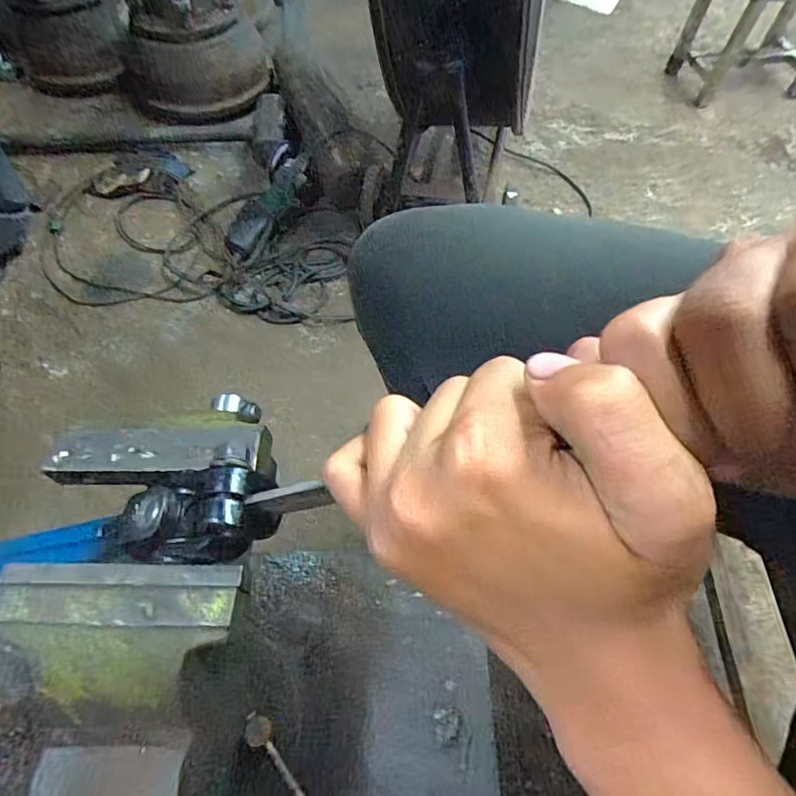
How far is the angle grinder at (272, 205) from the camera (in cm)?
102.8
